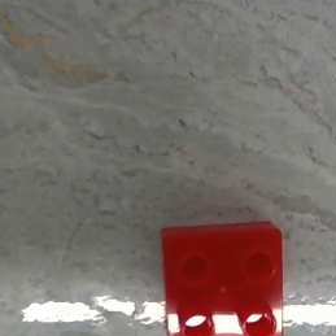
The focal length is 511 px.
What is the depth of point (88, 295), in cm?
14.5
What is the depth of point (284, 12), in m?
0.134
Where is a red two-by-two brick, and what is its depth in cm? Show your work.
Pixel: (222, 283)
Endpoints: (163, 288), (282, 281)
Apparent span = √((282 − 163)² + (288 − 281)²) = 119 px
Physical span ≈ 3.2 cm
Depth = focal length × physical span ÷ apparent span = 511 × 3.2 ÷ 119 = 13.7 cm
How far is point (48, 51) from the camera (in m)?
0.135
